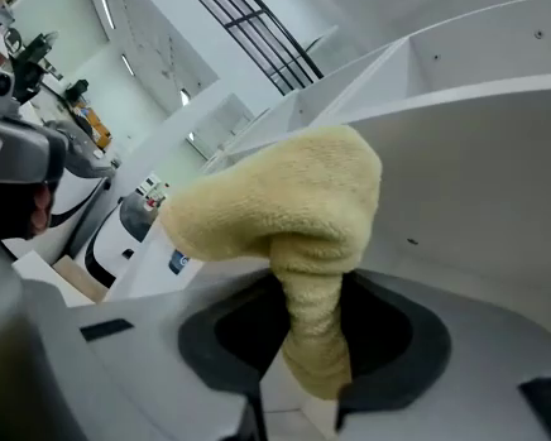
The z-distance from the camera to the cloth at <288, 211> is 65 mm.
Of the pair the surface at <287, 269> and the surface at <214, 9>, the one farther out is the surface at <214, 9>.
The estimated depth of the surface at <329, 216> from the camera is 64 mm.
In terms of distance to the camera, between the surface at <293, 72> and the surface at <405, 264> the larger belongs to the surface at <293, 72>.
